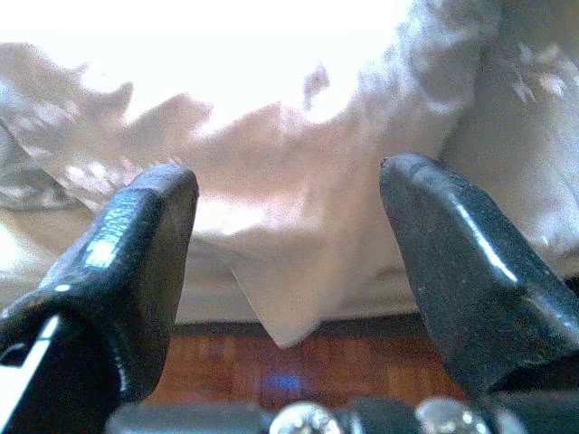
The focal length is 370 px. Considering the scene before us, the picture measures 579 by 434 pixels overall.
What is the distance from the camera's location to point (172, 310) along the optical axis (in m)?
0.079

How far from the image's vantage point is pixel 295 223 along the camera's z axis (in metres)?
0.223

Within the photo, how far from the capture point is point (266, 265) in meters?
0.264

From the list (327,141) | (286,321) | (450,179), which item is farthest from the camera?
(286,321)

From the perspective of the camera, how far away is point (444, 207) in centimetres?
6.6

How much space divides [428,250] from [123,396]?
0.063 m

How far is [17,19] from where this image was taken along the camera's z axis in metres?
0.270

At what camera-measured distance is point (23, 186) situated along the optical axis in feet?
1.073

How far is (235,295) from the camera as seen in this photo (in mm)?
335

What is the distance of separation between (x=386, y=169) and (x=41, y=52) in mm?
276

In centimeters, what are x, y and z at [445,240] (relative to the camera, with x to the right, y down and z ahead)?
(2.9, 0.5, 6.7)

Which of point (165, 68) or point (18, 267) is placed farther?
point (18, 267)

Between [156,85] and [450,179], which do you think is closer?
[450,179]

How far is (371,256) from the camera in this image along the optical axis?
0.243 metres

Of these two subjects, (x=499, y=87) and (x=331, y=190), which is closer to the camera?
(x=331, y=190)

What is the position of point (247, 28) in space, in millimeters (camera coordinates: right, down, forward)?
(-26, -117, 229)

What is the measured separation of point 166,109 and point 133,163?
0.062 m

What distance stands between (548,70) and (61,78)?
0.421 metres

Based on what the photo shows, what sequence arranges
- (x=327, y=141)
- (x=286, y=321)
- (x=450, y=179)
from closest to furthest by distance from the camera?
(x=450, y=179), (x=327, y=141), (x=286, y=321)

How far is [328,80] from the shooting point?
0.199 m

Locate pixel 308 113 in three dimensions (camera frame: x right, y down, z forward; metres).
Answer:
(0.010, -0.054, 0.197)

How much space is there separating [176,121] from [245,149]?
0.053 meters

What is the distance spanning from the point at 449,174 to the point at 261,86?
15.8cm
